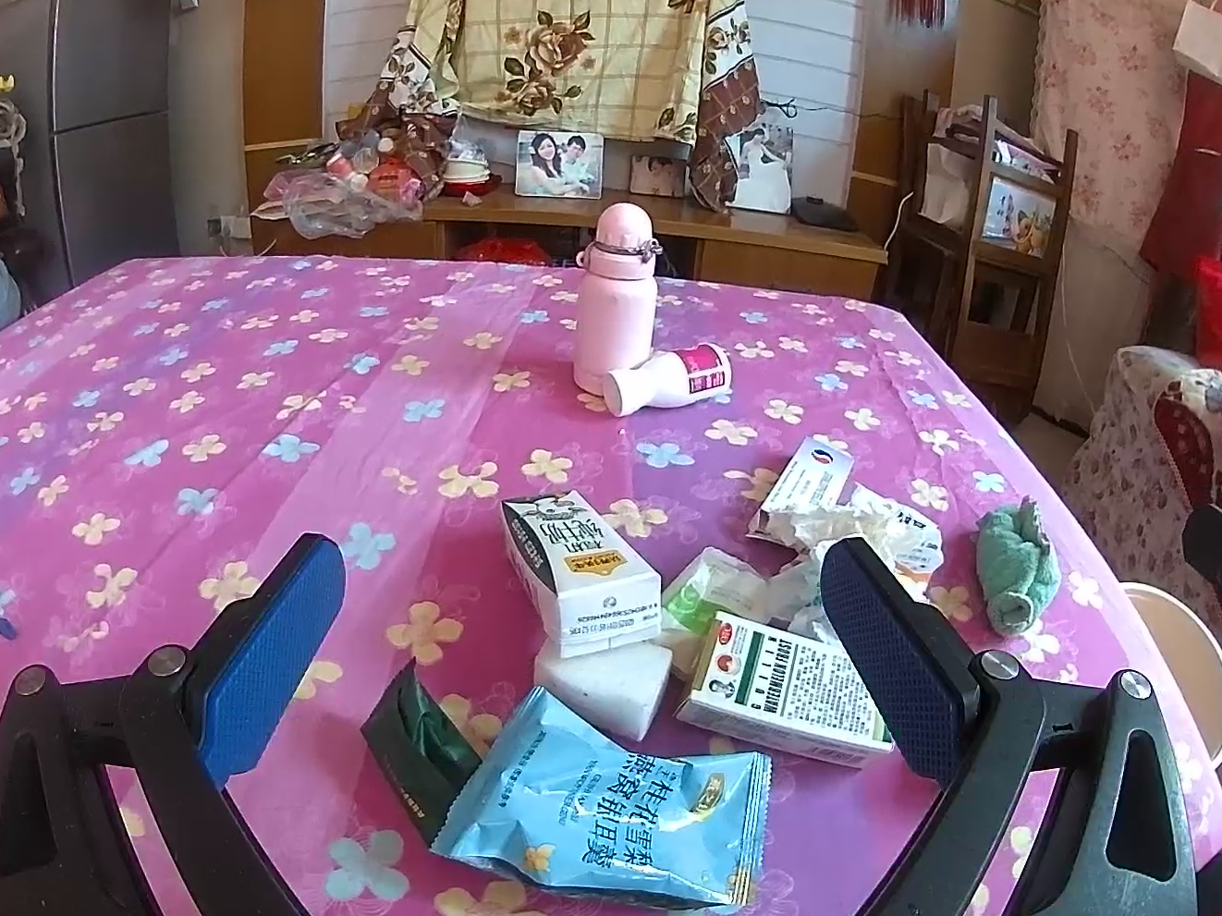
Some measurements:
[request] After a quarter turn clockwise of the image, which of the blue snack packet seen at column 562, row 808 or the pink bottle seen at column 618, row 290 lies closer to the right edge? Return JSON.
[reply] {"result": "the pink bottle"}
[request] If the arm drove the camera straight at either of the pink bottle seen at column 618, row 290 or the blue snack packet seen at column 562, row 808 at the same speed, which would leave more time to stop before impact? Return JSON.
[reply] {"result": "the pink bottle"}
